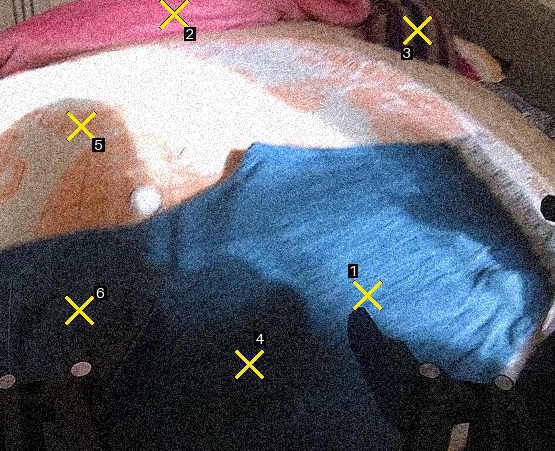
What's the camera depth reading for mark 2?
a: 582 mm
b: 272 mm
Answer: a
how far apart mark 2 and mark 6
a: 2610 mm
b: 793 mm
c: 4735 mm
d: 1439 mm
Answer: b
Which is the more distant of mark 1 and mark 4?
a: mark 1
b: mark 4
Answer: a
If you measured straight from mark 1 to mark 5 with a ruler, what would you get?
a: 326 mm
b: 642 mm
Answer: a
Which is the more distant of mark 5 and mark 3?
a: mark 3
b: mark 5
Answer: a
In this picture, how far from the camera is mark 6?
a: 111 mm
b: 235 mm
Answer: a
